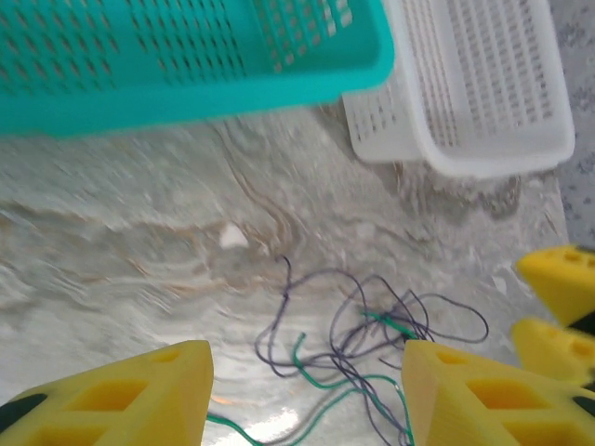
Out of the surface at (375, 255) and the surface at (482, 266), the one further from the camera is the surface at (482, 266).
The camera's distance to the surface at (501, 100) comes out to 416 mm.
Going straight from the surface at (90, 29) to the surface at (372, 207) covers 259 mm.
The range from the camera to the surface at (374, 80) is 219 mm.
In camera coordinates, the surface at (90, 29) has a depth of 229 mm.
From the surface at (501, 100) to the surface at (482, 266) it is 195 mm.
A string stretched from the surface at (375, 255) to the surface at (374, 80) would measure 173 mm.
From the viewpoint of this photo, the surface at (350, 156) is 343 mm away.
